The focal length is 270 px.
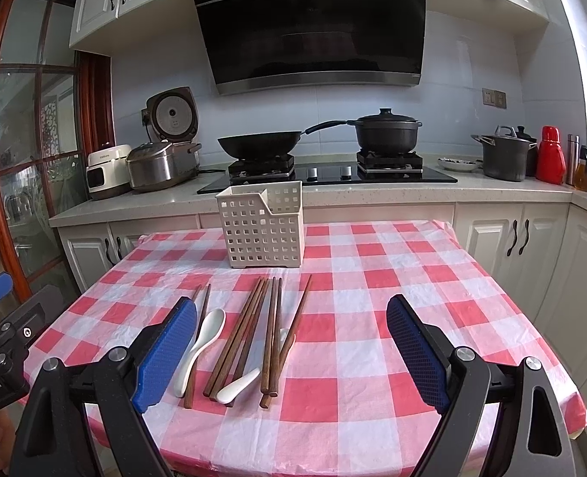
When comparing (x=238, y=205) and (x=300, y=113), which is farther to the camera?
(x=300, y=113)

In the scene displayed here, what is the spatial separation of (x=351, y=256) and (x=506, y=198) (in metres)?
0.56

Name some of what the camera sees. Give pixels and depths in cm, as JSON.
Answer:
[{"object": "white perforated utensil basket", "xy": [262, 228], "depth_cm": 47.1}, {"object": "red-and-white checked table", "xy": [359, 332], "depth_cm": 32.4}]

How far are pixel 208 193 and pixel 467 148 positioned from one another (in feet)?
4.11

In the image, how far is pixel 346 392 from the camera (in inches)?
9.48

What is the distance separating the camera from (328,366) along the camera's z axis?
277mm

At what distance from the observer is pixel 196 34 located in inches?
38.53

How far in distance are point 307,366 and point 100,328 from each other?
0.34 meters

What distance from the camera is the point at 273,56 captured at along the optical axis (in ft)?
2.94

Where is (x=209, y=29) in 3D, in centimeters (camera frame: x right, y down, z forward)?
(-33.7, -83.2, 77.8)

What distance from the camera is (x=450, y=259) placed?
1.517 ft

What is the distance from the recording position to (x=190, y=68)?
1.06 m

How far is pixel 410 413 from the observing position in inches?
7.93

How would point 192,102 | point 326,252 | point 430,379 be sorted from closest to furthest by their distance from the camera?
point 430,379
point 326,252
point 192,102

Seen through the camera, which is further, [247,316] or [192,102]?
[192,102]

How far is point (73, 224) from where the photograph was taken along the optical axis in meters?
0.78

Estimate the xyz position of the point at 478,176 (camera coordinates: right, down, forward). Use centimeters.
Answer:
(66.4, -21.6, 76.4)

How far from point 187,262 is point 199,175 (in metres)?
0.72
